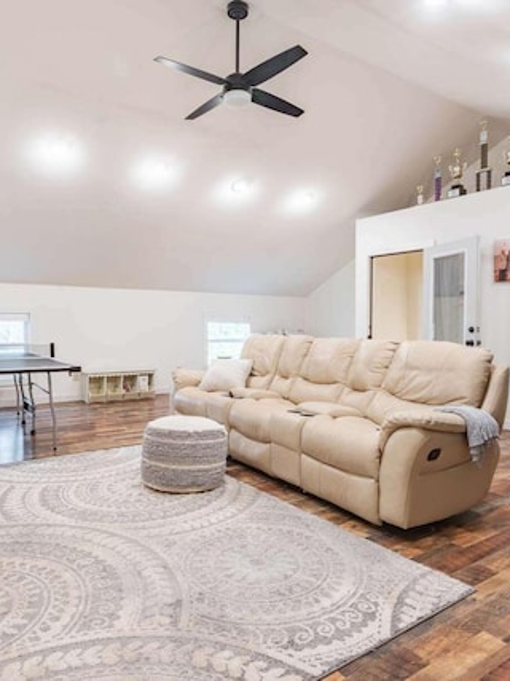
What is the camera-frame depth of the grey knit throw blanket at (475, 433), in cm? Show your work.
Opposite edges: (438, 406), (478, 461)
Actual size across the view: about 36.1 cm
Apparent size = sqrt((478 - 438)^2 + (461 - 406)^2) = 68 px
Focal length: about 500 px
Distance from the camera = focal length * actual size / apparent size = 500 * 36.1 / 68 = 265.4 cm
